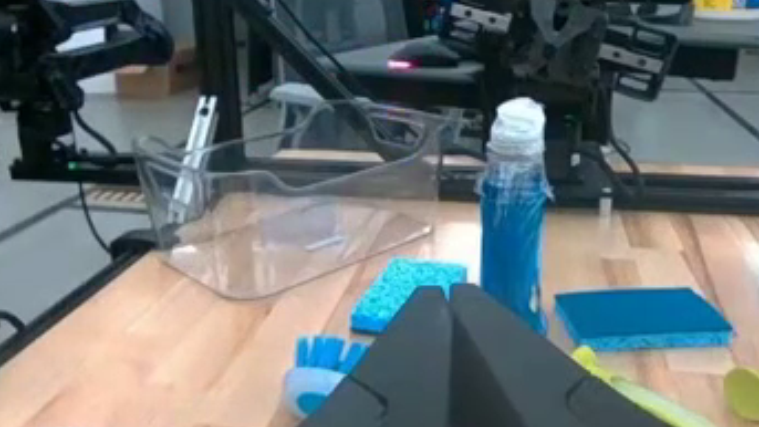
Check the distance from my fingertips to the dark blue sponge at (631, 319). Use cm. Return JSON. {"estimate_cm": 42.4}
